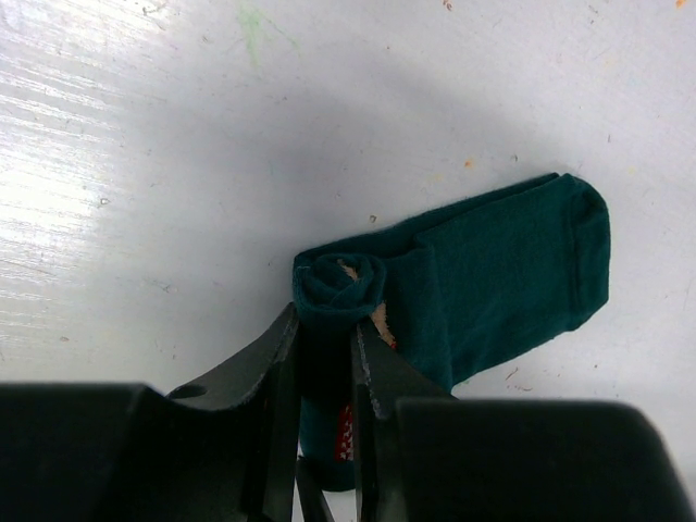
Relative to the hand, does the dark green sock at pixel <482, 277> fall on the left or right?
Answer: Right
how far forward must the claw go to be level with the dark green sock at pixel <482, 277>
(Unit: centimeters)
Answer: About 3 centimeters
